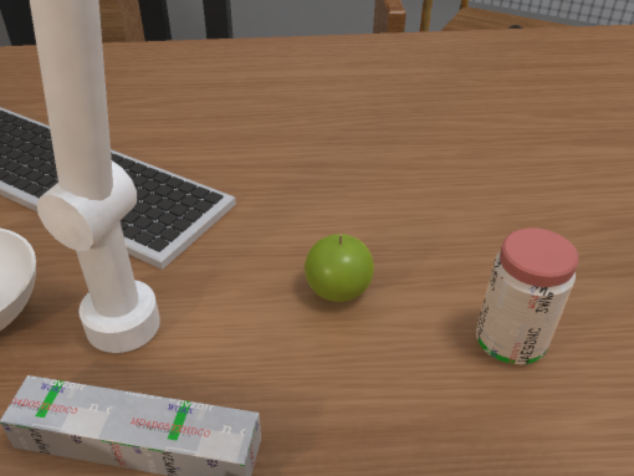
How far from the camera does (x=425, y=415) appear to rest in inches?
21.28

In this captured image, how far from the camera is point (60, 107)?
1.420ft

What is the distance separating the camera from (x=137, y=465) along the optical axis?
49.0 cm

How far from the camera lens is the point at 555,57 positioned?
1052 mm

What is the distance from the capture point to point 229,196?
2.451 feet

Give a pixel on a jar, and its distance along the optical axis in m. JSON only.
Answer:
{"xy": [526, 295], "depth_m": 0.525}

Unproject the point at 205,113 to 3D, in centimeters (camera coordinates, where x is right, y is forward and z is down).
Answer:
(-15.5, 91.8, -17.2)

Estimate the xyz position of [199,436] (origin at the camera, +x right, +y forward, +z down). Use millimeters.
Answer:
(-88, 477, 149)

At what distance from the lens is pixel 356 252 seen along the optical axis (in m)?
0.609

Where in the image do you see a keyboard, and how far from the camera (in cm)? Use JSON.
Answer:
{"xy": [27, 172], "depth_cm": 77.7}

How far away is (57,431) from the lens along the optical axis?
0.479 meters

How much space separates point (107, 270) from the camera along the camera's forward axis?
1.765 ft
